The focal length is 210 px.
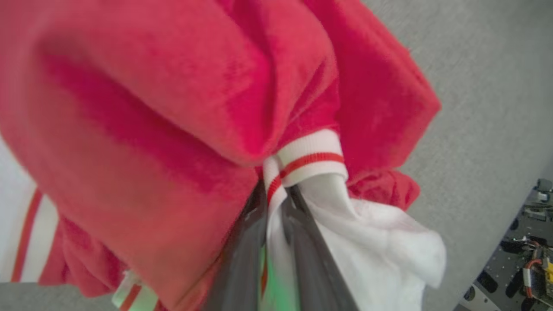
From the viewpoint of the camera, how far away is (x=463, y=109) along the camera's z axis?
0.455ft

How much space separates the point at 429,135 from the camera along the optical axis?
134mm

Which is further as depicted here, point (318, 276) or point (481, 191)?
point (481, 191)

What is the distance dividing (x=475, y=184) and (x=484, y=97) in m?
0.061

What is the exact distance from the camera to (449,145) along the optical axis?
136 millimetres

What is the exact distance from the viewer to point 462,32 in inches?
5.57

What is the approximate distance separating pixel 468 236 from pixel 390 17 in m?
0.156

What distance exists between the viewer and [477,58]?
0.142 metres

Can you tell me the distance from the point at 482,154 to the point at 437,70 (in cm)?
6.7

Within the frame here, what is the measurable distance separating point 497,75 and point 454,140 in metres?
0.063

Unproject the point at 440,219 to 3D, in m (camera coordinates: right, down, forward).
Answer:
(0.107, 0.046, 0.134)

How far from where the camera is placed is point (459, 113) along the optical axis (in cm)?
13.8

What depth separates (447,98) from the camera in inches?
5.40

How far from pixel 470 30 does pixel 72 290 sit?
30.0cm

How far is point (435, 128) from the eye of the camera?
13.5 cm

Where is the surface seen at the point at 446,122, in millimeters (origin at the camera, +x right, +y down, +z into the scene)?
(113, -18, 137)

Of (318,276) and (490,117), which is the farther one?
(490,117)

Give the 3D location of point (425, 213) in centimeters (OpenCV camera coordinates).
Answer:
(9.6, 4.1, 13.3)

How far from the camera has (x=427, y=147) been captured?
13.4cm
